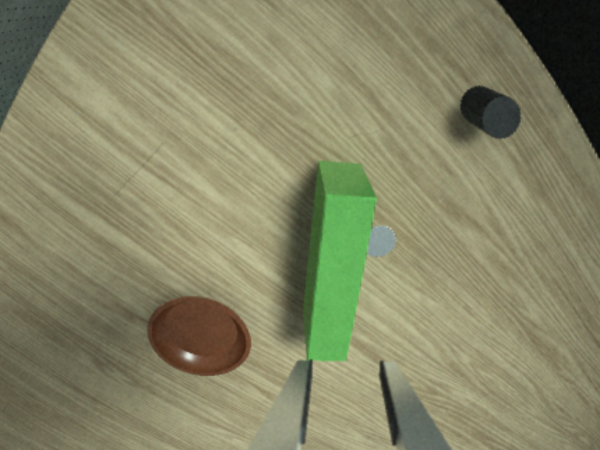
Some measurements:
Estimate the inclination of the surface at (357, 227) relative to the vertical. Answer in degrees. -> around 90 deg
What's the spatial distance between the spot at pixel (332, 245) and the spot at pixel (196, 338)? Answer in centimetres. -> around 14.8 centimetres
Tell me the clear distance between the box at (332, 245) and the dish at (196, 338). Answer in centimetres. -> around 3.8 centimetres
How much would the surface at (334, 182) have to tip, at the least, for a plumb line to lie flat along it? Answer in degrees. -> around 0 deg
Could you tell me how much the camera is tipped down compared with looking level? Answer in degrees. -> around 62 deg
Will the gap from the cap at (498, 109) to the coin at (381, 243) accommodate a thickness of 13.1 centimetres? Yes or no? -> no
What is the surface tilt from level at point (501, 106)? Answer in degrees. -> around 0 deg
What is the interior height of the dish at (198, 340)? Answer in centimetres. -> around 1.1 centimetres
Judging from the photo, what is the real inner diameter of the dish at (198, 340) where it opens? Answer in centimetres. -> around 6.8 centimetres
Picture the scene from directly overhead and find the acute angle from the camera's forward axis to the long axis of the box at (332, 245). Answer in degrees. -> around 8 deg
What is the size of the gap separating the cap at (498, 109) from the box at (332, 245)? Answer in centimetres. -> around 6.6 centimetres
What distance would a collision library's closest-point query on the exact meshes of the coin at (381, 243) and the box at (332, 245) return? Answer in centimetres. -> around 0.8 centimetres
